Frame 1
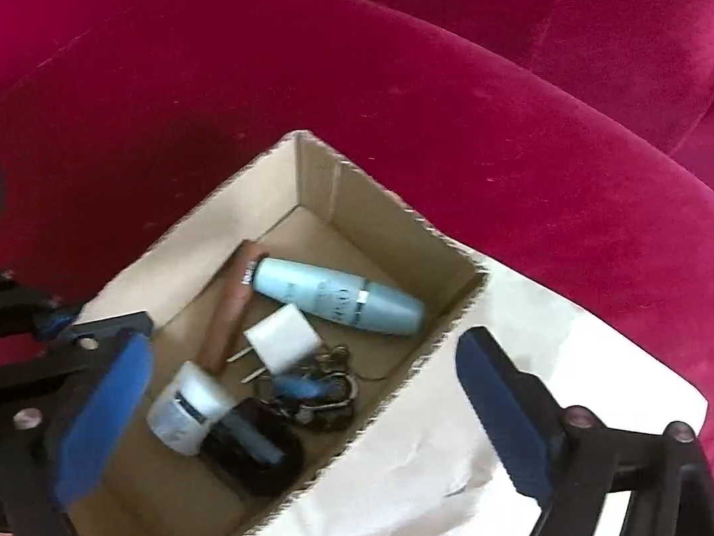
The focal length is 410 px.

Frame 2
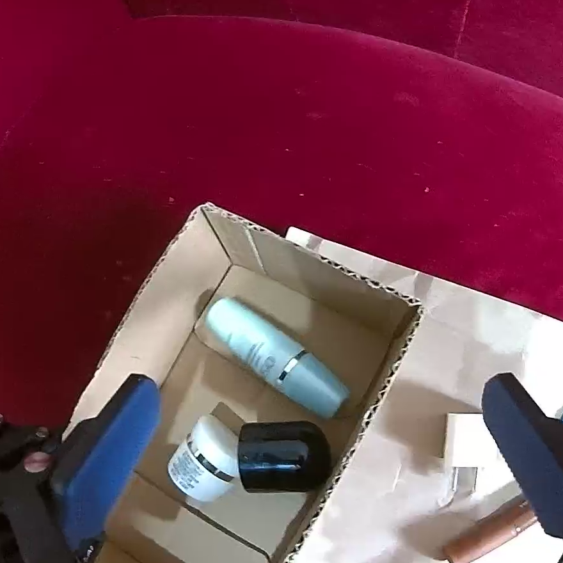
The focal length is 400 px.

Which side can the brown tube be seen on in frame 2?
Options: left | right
right
